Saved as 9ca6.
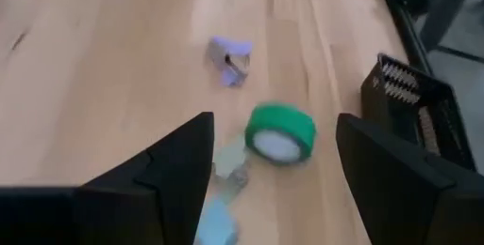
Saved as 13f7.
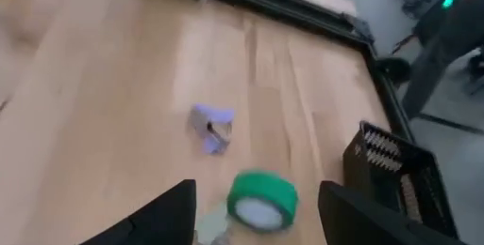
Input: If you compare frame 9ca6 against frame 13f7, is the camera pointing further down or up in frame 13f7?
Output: up
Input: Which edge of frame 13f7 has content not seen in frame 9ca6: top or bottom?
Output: top
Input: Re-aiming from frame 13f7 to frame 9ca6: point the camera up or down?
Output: down
